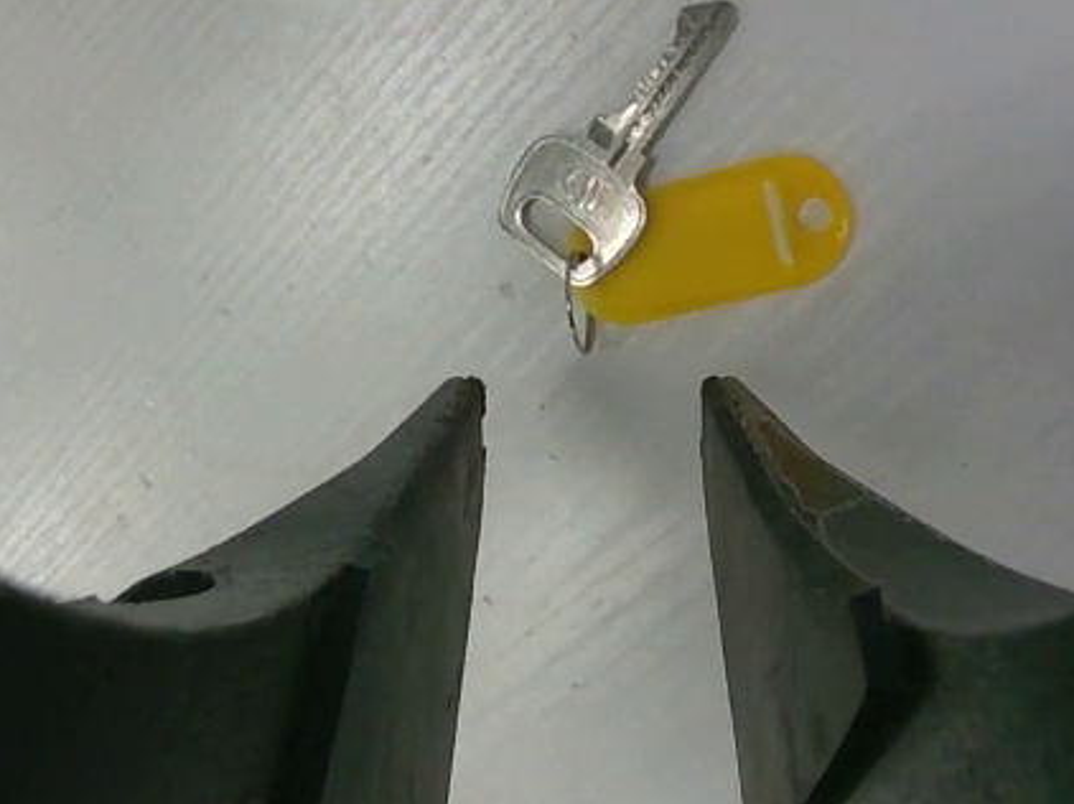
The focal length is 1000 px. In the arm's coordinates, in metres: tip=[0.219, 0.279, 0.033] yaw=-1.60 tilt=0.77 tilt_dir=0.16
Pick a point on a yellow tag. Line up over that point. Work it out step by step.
Yellow tag: at (762, 227)
Spot straight below the gripper: (619, 359)
Gap right in the image ~ 0.024 m
Gap up in the image ~ 0.024 m
Image right, in the arm's axes = (cos(yaw), sin(yaw)) = (cos(-1.60), sin(-1.60)) = (-0.029, -1.000)
Image up, in the arm's axes = (-sin(yaw), cos(yaw)) = (1.000, -0.029)
Move = gap right * image right + gap up * image up = 0.024 * (-0.029, -1.000) + 0.024 * (1.000, -0.029) = (0.023, -0.025) m
Target = tip + move = (0.219, 0.279) + (0.023, -0.025) = (0.242, 0.254) m
Distance to move = sqrt(0.023**2 + (-0.025)**2) = 0.034 m
Lined up before the move (within 0.02 m)? 0.034 >= 0.02, so no
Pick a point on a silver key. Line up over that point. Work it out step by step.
Silver key: at (586, 176)
Spot straight below the gripper: (619, 359)
Gap right in the image ~ -0.006 m
Gap up in the image ~ 0.032 m
Image right, in the arm's axes = (cos(yaw), sin(yaw)) = (cos(-1.60), sin(-1.60)) = (-0.029, -1.000)
Image up, in the arm's axes = (-sin(yaw), cos(yaw)) = (1.000, -0.029)
Move = gap right * image right + gap up * image up = -0.006 * (-0.029, -1.000) + 0.032 * (1.000, -0.029) = (0.032, 0.005) m
Target = tip + move = (0.219, 0.279) + (0.032, 0.005) = (0.251, 0.284) m
Distance to move = sqrt(0.032**2 + 0.005**2) = 0.032 m
Lined up before the move (within 0.02 m)? 0.032 >= 0.02, so no
